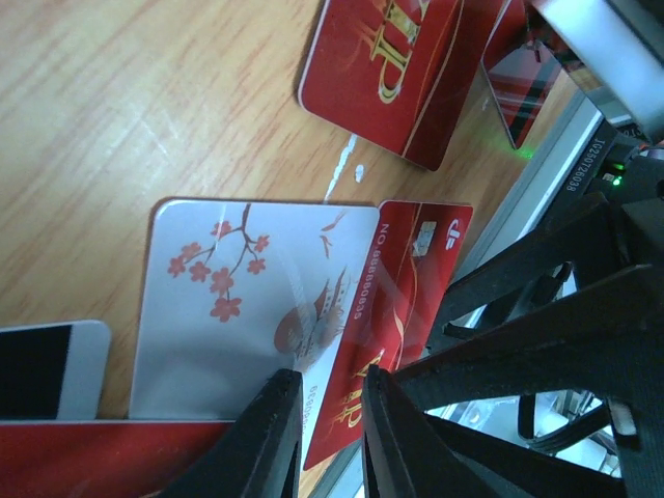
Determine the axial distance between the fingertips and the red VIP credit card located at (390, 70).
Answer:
16 mm.
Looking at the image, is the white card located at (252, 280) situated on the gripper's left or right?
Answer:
Left.
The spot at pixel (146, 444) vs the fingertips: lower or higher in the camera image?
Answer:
Lower.
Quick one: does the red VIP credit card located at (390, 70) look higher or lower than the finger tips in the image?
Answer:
Higher.
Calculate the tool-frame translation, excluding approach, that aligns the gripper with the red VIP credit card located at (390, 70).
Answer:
11 mm to the right / 68 mm up.
